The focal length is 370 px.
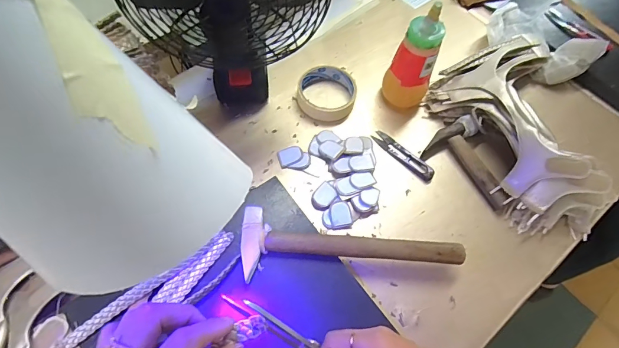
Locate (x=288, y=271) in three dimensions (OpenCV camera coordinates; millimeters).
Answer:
(-24, 110, 417)

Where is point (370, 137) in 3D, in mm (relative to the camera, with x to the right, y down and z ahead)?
(86, -52, 530)

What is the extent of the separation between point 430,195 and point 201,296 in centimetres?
31.0

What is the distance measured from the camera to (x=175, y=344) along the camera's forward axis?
0.660ft

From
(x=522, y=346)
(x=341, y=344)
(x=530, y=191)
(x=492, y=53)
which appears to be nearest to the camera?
(x=341, y=344)

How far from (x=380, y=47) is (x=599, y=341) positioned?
1123 mm

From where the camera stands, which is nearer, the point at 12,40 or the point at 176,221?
the point at 12,40

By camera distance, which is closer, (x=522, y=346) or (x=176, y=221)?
(x=176, y=221)

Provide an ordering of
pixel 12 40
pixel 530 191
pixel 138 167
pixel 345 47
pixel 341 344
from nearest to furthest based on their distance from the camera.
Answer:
1. pixel 12 40
2. pixel 138 167
3. pixel 341 344
4. pixel 530 191
5. pixel 345 47

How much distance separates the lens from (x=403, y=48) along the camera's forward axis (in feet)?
1.596

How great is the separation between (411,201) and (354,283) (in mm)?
142

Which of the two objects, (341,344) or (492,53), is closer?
(341,344)

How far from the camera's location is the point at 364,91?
568mm

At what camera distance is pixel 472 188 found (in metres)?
0.497

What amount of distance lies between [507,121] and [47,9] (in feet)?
1.649

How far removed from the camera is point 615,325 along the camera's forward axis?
1114 millimetres

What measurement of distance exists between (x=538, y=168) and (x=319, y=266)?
0.293 metres

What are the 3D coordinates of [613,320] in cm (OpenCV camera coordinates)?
(91.4, 44.1, 111.8)

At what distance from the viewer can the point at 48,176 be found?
117 millimetres

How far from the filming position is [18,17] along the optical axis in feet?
0.336

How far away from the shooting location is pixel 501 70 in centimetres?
52.1

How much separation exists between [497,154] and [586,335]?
95.7cm

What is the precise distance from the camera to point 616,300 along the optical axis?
45.09 inches
